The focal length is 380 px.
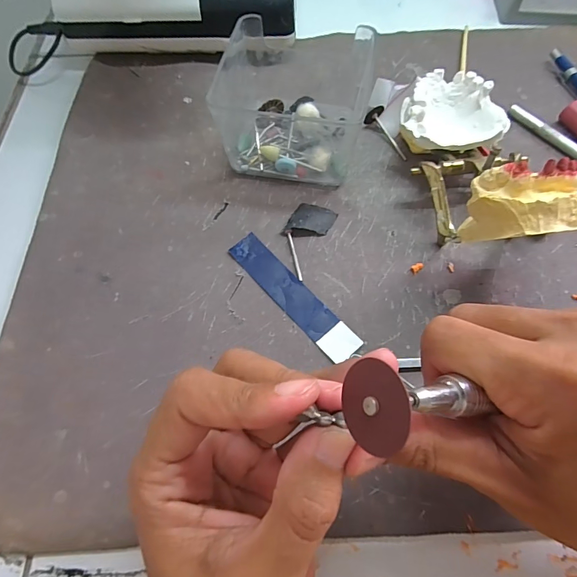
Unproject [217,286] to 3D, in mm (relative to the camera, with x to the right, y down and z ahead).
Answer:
(-45, -1, 243)

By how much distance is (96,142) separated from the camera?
30.0cm

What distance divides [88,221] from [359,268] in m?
0.189

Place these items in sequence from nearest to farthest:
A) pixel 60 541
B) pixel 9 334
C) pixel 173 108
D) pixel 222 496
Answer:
1. pixel 222 496
2. pixel 60 541
3. pixel 9 334
4. pixel 173 108

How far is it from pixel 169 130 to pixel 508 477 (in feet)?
1.011

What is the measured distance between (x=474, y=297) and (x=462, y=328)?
4.72 inches

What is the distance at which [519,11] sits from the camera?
1.172 ft

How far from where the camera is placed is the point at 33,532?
185mm

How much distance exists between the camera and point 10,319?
23.2 centimetres

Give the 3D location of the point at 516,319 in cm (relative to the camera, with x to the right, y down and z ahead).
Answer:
(8.0, 1.1, 13.5)

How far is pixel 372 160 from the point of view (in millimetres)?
288

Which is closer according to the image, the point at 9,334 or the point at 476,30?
the point at 9,334

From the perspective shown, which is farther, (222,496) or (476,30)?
(476,30)

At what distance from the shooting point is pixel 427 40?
0.351m

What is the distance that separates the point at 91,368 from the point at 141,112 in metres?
0.211

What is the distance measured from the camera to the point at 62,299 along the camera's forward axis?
0.240 m

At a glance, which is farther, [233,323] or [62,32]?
[62,32]

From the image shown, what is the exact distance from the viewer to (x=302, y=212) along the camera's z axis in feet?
0.863

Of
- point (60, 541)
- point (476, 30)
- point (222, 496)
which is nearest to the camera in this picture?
point (222, 496)

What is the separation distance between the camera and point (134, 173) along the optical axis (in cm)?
28.8

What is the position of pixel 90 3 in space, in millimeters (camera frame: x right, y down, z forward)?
(-156, -224, 302)

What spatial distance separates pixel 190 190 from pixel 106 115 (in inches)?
4.32

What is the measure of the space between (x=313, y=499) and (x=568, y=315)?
10.0cm
